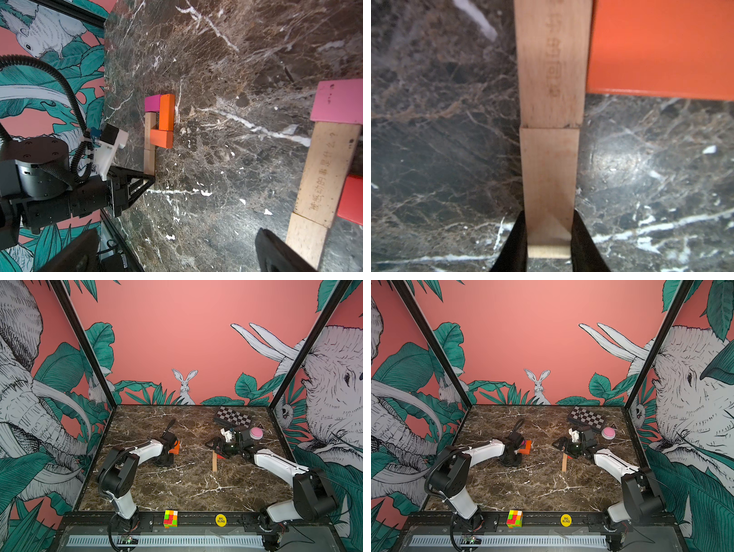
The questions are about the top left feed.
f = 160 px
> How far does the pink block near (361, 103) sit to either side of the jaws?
Right: 12.6 cm
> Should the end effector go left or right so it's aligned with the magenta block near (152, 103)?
Left
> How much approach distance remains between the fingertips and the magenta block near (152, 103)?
26.6 cm
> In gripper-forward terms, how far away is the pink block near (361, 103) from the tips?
4.9 cm
